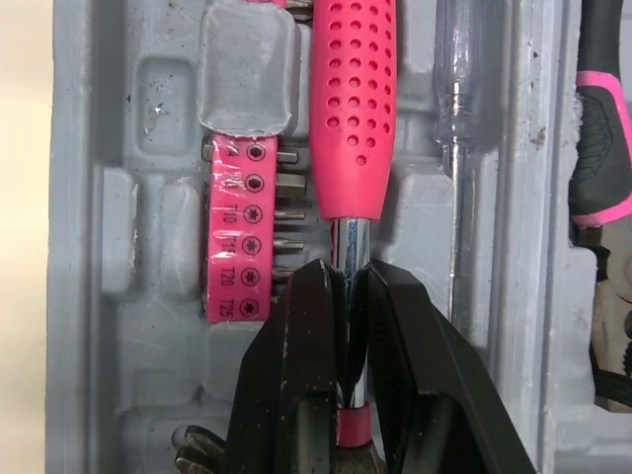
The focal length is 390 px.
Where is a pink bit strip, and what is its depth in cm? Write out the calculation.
Pixel: (239, 237)
Edge pixels: (237, 321), (244, 138)
Size in the image = √((244 − 237)² + (321 − 138)²) = 183 px
True size ≈ 4.5 cm
Depth = focal length × true size ÷ size in the image = 390 × 4.5 ÷ 183 = 9.6 cm
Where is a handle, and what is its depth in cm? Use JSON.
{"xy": [353, 98], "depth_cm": 9.3}
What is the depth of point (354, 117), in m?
0.093
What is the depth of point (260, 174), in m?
0.093
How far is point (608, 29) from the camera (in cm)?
10.9
